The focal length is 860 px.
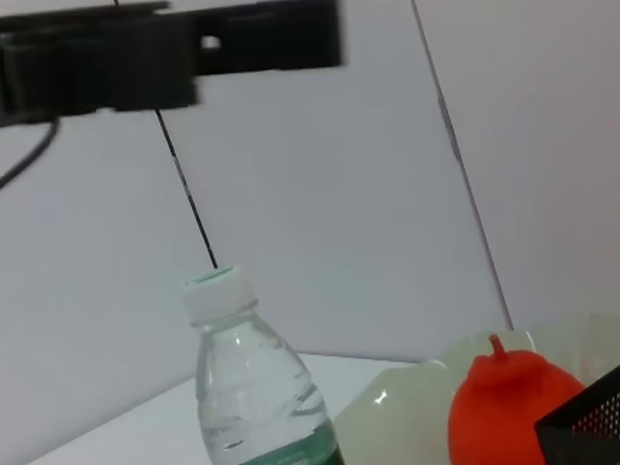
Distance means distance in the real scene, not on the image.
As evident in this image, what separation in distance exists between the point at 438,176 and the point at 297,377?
0.284 meters

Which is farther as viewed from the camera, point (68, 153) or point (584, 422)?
point (68, 153)

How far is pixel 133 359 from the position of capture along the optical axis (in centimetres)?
90.7

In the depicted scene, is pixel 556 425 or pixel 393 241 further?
pixel 393 241

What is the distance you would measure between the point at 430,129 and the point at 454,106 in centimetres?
3.2

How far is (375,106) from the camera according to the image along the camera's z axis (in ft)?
2.180

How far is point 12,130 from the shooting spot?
2.773ft

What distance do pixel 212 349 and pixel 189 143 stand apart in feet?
1.746

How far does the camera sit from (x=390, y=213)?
2.291 ft

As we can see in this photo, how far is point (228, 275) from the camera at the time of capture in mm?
390

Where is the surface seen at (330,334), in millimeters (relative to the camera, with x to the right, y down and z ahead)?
(19, 98, 834)

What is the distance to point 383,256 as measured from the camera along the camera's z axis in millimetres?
725

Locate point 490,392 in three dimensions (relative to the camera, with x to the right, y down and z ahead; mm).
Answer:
(99, 88, 471)

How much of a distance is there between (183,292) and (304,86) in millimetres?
364

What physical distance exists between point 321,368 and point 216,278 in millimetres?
443

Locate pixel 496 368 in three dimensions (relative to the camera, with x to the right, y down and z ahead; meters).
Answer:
(0.102, 0.075, 0.473)

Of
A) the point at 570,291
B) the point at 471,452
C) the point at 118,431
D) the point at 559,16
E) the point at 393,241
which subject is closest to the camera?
the point at 471,452

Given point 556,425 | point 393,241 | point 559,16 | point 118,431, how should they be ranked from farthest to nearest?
point 118,431 → point 393,241 → point 559,16 → point 556,425

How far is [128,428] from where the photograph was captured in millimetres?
832

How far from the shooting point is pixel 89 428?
0.878 metres

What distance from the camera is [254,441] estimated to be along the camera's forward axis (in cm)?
38.8

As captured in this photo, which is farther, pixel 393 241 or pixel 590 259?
pixel 393 241

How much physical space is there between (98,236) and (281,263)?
0.193 metres
